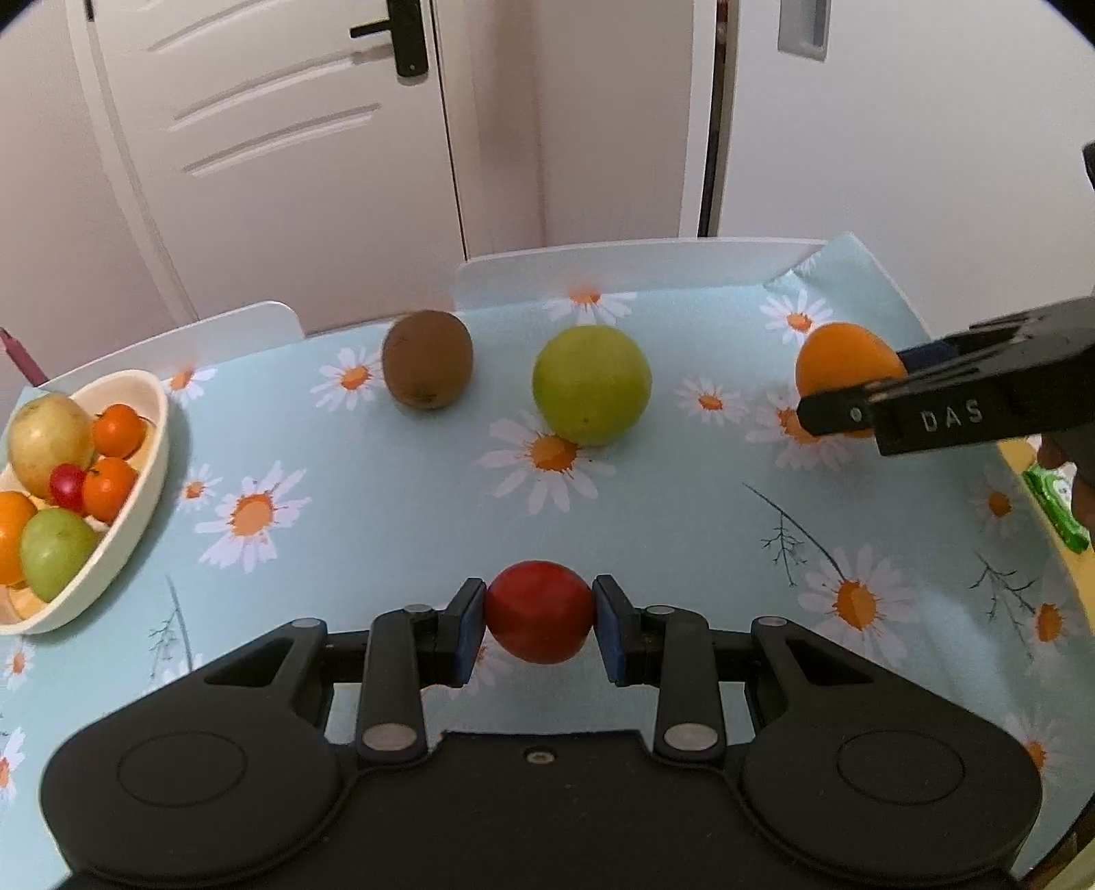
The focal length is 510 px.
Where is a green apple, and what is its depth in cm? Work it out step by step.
Pixel: (590, 375)
Endpoints: (559, 334), (624, 431)
Apparent size = √((624 - 559)² + (431 - 334)²) = 117 px
Actual size ≈ 5.2 cm
Depth = focal length × actual size / apparent size = 510 × 5.2 / 117 = 22.7 cm
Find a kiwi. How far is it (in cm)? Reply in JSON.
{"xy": [428, 347], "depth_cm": 25.1}
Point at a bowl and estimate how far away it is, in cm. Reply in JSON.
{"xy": [138, 391], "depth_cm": 25.9}
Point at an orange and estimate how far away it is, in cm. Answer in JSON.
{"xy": [842, 353], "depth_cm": 18.7}
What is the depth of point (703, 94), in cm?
27.9
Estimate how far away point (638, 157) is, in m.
0.42
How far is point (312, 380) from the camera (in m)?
0.29
